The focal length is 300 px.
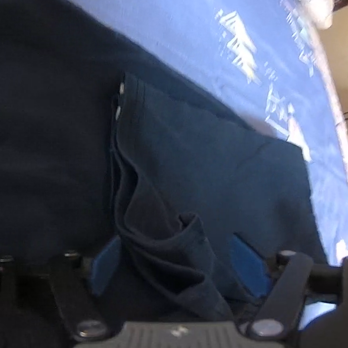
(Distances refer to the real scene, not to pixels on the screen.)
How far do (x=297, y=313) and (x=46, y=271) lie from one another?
7.7 centimetres

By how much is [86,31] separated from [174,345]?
191 millimetres

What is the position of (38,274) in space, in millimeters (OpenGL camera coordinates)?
(-45, -33, -88)

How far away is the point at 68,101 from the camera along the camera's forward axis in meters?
0.170

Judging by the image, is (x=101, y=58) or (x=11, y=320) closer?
(x=11, y=320)

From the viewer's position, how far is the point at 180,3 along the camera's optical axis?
1.056ft

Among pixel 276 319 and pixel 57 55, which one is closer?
pixel 276 319

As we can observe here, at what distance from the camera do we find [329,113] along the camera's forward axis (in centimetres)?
65.6

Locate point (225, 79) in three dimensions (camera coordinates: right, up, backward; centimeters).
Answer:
(6.1, 11.2, -34.0)

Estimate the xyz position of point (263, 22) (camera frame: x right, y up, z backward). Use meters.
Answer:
(0.175, 0.298, -0.517)

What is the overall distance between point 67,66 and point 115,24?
0.278 ft

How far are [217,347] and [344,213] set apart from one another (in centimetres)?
59.3

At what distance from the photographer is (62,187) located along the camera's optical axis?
0.155 m

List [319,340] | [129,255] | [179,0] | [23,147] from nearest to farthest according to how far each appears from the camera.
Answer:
[319,340] < [23,147] < [129,255] < [179,0]

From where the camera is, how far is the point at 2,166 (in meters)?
0.134

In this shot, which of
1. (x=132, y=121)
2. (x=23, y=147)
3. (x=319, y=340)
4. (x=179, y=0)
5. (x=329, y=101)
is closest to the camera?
(x=319, y=340)

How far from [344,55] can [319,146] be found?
5.018ft

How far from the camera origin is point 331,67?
1.662 metres

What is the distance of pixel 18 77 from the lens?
0.492 feet

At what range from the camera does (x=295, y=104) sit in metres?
0.493

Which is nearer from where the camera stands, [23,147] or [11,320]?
[11,320]

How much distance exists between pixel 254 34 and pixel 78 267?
48.1 cm

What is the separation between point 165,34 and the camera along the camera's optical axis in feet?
0.917
